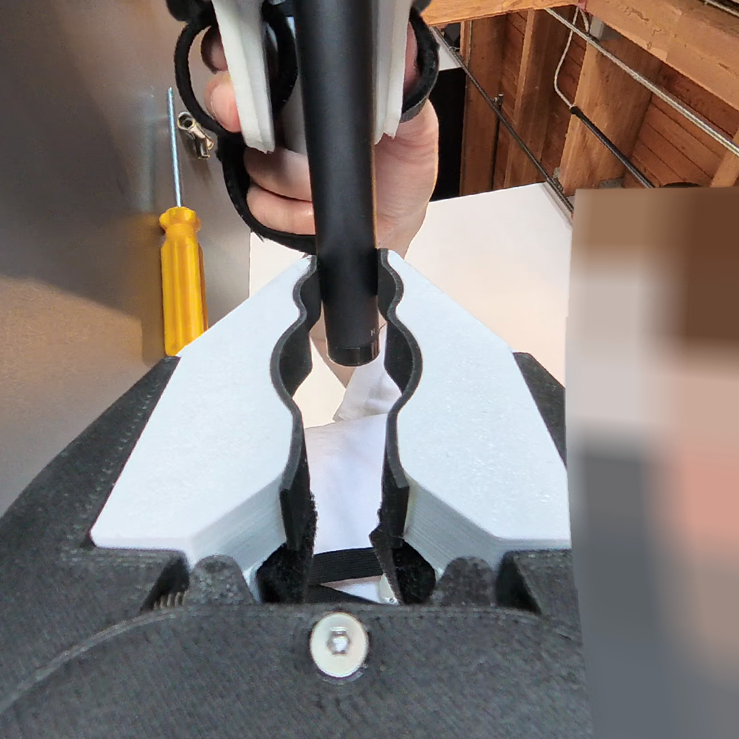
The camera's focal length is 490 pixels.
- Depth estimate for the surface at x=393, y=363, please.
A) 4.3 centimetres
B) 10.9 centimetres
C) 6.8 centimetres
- B) 10.9 centimetres
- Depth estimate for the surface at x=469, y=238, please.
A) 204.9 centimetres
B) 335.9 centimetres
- B) 335.9 centimetres
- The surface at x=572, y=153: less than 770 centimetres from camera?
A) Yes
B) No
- A) Yes
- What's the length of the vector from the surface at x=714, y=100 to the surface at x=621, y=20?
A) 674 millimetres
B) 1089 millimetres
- A) 674 millimetres
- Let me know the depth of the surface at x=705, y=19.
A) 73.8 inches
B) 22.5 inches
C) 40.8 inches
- A) 73.8 inches
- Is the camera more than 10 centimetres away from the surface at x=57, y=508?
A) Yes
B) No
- B) No
